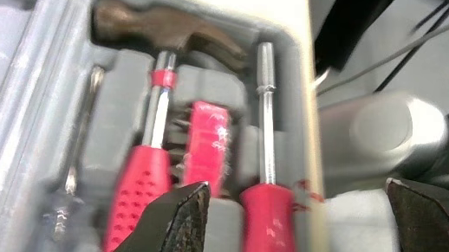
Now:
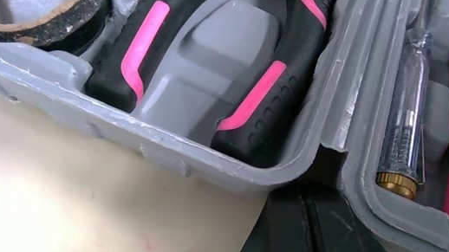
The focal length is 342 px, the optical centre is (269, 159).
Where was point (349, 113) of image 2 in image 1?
out of view
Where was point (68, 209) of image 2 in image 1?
out of view
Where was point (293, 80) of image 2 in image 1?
out of view
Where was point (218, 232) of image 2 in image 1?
out of view
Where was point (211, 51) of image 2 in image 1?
out of view
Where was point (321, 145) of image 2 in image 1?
out of view
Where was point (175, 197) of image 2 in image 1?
out of view
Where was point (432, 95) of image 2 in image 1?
out of view
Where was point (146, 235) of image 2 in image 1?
out of view
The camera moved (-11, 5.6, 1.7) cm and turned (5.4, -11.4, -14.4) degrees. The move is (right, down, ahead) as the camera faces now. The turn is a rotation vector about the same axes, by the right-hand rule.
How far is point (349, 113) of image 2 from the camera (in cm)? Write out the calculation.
Same point in image 1: out of view, so can't triangulate
Depth by eye ≈ 9.2 cm
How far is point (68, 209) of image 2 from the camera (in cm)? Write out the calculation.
Same point in image 1: out of view, so can't triangulate
Depth by eye ≈ 8.5 cm
